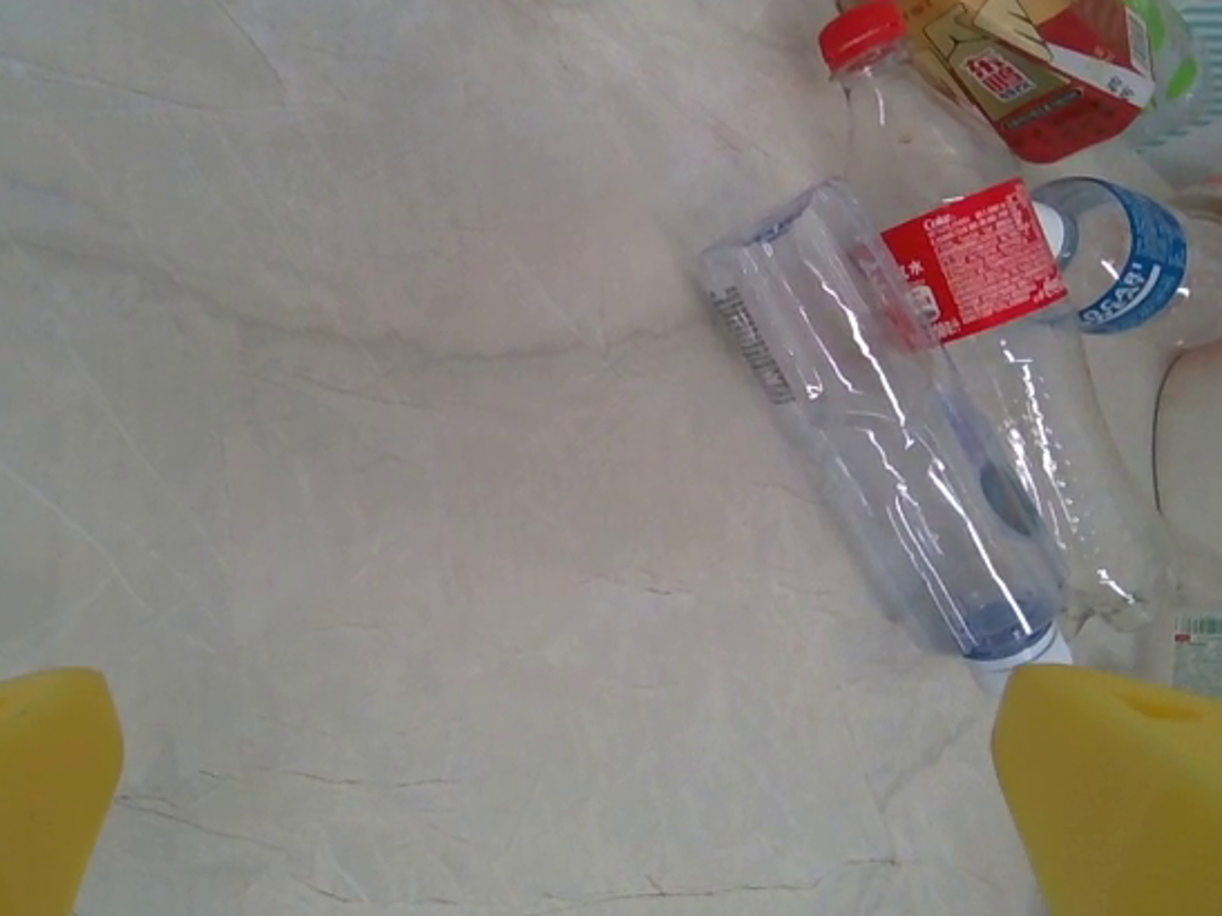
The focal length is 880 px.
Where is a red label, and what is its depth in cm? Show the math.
Location: (975, 258)
Edges: (951, 204), (999, 324)
Size in the image = √((999 - 951)² + (324 - 204)²) = 129 px
True size ≈ 4.4 cm
Distance from the camera = focal length × true size / size in the image = 880 × 4.4 / 129 = 30.0 cm
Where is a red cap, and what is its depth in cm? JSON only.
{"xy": [870, 27], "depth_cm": 31.8}
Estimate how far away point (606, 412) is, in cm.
26.3
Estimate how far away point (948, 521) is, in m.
0.27
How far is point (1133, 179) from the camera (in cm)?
51.2
